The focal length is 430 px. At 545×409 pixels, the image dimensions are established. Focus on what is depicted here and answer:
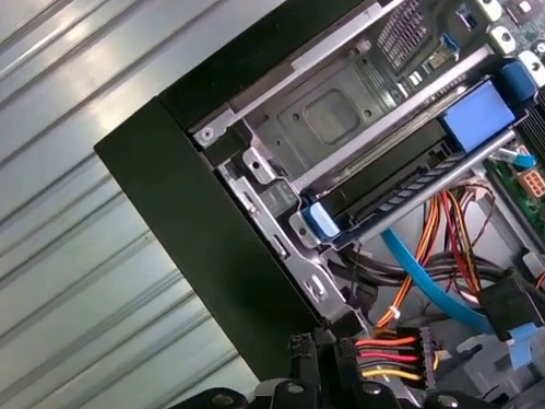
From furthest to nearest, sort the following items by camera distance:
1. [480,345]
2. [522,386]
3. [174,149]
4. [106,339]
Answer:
1. [106,339]
2. [522,386]
3. [480,345]
4. [174,149]

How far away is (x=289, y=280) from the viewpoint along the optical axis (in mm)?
182

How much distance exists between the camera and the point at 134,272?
37.1cm

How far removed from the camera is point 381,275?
281mm

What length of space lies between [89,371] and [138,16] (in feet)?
0.991

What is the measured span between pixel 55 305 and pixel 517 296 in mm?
363

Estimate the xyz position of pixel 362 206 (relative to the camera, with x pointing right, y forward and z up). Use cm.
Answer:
(4.1, 19.7, -0.1)

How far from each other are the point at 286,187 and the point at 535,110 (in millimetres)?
233

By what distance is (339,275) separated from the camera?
0.288 m

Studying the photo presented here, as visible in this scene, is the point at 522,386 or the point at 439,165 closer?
the point at 439,165

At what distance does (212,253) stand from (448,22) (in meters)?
0.163

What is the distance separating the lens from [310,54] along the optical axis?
18.1 centimetres

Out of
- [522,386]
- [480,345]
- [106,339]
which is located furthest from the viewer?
[106,339]

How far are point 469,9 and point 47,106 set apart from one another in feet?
1.090

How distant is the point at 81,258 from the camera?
1.226ft

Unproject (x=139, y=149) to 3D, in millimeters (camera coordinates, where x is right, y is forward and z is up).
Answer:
(-56, 183, 23)

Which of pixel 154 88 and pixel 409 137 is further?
pixel 154 88

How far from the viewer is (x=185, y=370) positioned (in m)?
0.371

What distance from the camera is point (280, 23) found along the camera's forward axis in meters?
0.175

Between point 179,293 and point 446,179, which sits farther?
point 179,293

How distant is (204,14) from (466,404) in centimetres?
33.8

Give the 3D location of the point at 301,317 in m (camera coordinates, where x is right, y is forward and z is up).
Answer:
(0.012, 0.182, -0.047)

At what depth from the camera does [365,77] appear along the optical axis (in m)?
0.341
